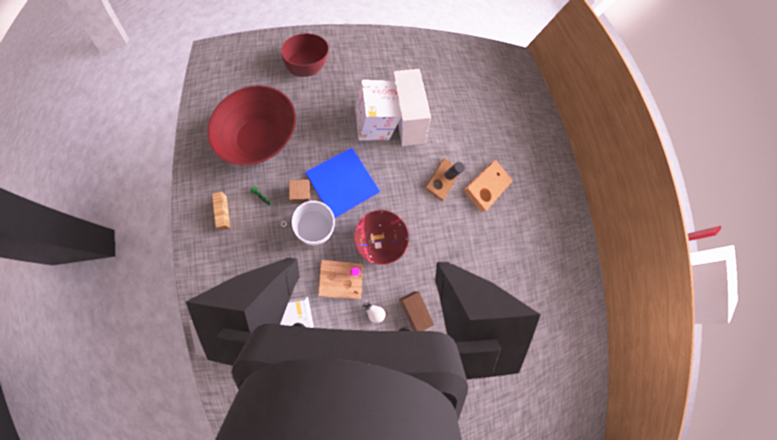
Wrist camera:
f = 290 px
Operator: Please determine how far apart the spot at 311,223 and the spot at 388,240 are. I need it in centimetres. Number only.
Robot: 15
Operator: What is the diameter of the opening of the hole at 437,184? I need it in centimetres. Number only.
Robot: 2
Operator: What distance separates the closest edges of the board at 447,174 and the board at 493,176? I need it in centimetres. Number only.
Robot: 3
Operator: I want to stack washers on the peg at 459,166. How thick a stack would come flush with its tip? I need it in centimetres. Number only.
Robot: 5
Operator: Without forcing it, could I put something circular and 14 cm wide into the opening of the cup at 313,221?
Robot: No.
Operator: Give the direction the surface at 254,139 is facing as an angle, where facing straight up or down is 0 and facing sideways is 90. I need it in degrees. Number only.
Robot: 0
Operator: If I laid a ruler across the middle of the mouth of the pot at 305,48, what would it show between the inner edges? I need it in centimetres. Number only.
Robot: 10
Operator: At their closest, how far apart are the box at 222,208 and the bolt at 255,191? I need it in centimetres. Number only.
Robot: 5
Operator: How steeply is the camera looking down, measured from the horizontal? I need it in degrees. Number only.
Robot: 72
